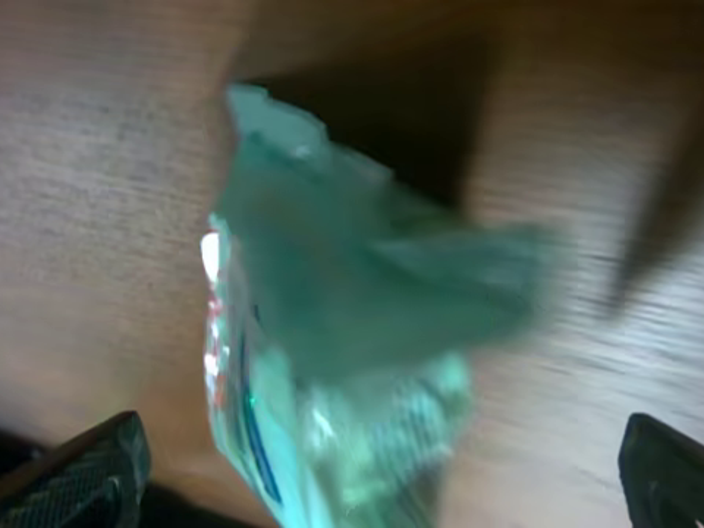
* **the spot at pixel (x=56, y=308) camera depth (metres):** 0.18
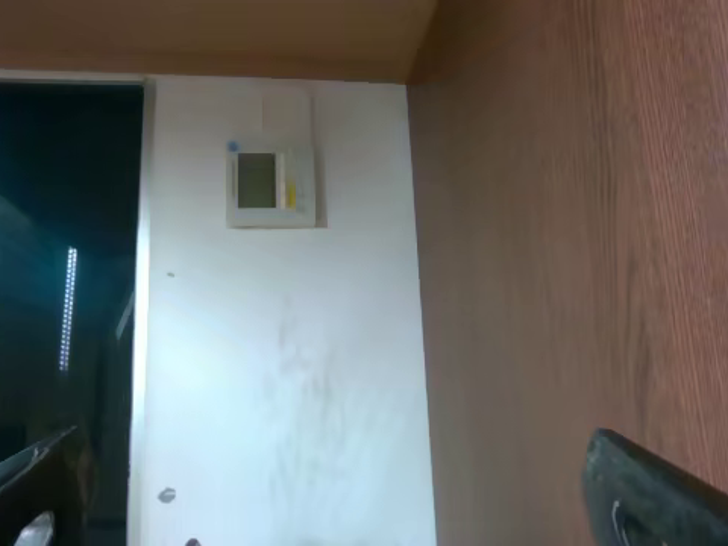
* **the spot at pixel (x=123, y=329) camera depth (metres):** 0.65
